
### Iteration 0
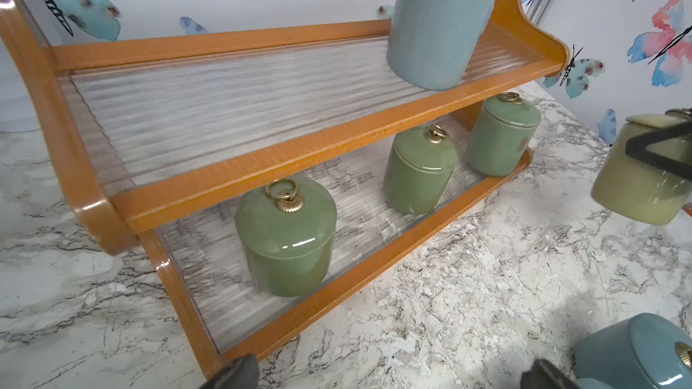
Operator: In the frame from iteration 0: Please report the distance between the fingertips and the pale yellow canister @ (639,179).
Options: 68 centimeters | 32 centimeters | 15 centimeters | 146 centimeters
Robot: 32 centimeters

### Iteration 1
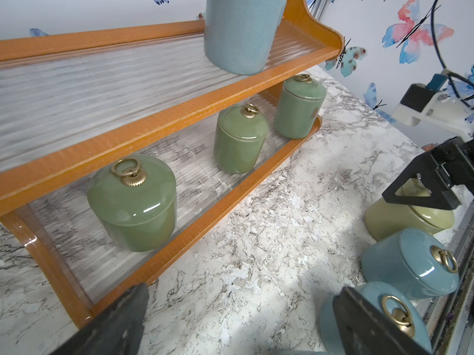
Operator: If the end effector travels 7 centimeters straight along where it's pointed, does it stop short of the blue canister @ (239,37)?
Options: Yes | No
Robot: Yes
